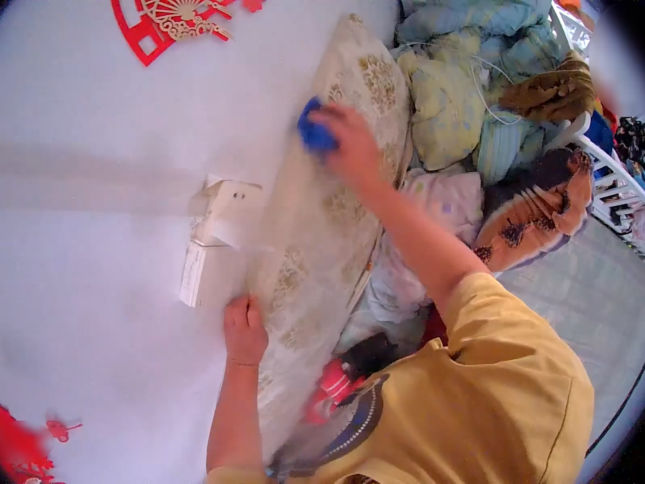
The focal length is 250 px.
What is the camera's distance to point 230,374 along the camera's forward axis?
390 millimetres

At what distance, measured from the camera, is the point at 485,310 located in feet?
0.739

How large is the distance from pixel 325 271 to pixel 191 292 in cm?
31.6

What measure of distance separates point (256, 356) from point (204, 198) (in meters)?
0.308

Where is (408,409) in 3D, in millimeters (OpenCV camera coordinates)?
(92, 171, 201)

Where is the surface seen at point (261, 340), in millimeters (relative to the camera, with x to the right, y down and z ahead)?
(-112, 184, 429)

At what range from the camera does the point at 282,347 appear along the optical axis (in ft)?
1.772

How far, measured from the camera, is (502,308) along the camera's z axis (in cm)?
21.4

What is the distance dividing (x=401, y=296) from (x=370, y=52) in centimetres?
76.5

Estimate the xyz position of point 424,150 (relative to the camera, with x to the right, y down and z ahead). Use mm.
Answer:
(326, -286, 703)

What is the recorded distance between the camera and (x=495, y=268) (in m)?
0.551

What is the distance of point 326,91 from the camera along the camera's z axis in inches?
14.83

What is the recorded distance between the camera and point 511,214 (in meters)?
0.523

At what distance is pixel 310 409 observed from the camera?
83.9 centimetres

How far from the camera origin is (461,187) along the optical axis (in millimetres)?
697

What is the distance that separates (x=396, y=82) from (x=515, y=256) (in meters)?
0.552
